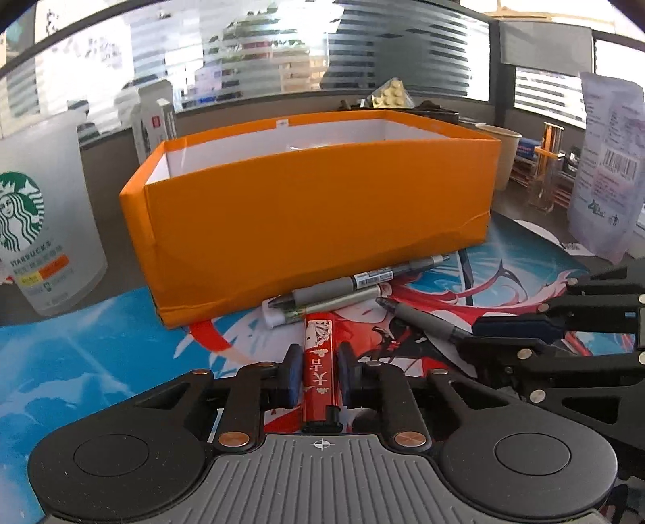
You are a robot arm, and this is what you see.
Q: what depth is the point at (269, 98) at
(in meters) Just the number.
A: 0.398
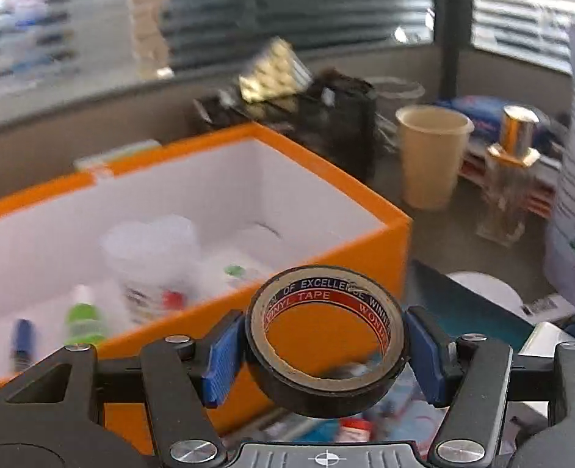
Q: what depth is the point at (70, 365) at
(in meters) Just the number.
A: 0.088
